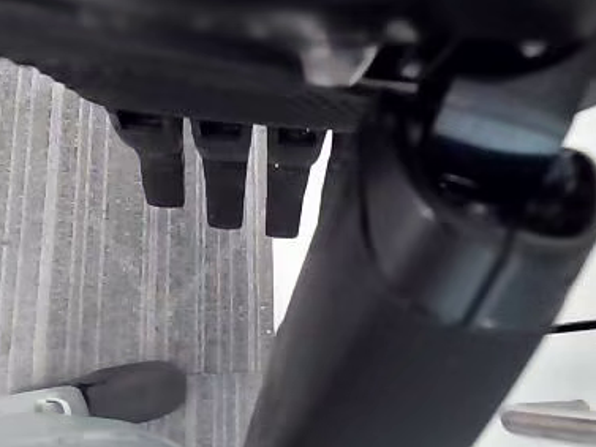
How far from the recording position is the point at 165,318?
2.052ft

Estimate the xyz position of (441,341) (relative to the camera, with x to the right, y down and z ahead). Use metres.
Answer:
(0.016, 0.013, 0.053)

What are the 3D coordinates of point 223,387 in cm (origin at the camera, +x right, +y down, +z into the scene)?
(-9.8, 21.7, 62.5)

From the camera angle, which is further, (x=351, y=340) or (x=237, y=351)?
(x=237, y=351)

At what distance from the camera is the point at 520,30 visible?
4.9 centimetres

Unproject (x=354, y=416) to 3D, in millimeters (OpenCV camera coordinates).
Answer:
(8, 26, 62)

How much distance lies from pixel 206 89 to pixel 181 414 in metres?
0.615

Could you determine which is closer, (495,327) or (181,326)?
(495,327)

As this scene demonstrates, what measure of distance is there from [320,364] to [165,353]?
1.967 feet

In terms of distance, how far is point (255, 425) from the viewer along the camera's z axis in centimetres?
8.2

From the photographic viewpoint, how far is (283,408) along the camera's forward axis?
7.0 centimetres

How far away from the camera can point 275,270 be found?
0.670 m

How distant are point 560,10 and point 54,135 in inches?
27.52

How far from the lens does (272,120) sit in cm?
7.7

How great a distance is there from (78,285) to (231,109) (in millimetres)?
604

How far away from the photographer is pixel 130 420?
1.855 feet

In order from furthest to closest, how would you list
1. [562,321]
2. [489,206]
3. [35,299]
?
[35,299] → [562,321] → [489,206]

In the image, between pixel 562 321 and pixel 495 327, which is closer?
pixel 495 327

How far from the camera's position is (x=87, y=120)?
66.3 cm

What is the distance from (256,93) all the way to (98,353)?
61.1 centimetres

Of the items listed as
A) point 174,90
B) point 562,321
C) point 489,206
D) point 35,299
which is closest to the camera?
point 489,206

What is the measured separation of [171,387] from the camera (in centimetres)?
58.7

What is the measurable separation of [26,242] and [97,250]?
0.271 ft
